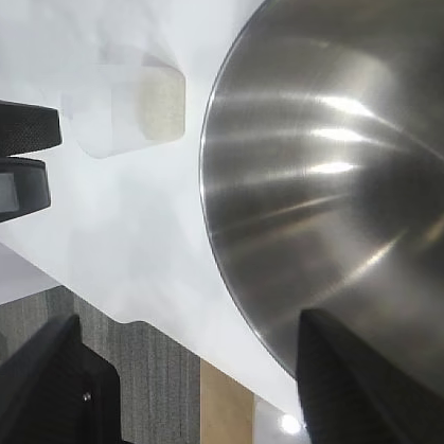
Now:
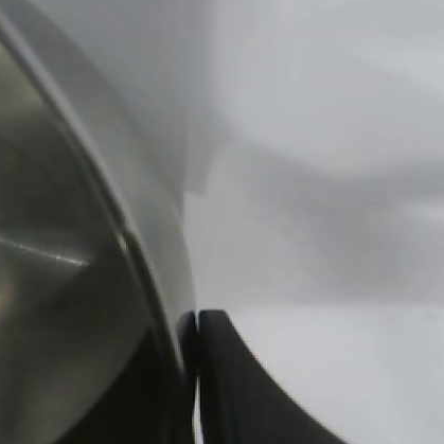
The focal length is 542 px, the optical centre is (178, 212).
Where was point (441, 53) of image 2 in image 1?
out of view
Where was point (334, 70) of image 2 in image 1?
out of view
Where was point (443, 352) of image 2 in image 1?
out of view
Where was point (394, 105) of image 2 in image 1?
out of view
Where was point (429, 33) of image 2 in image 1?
out of view
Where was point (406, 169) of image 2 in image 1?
out of view
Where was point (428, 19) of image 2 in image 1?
out of view
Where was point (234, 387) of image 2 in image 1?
on the gripper
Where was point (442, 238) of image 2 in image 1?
out of view
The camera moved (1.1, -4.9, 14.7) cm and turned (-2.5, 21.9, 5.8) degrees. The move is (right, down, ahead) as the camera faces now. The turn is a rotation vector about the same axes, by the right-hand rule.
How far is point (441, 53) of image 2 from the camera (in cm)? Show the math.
Match in image 1: out of view, so can't triangulate
Depth by eye ≈ 14.3 cm
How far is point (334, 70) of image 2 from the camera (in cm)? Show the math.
Match in image 1: out of view, so can't triangulate
Depth by eye ≈ 15.4 cm
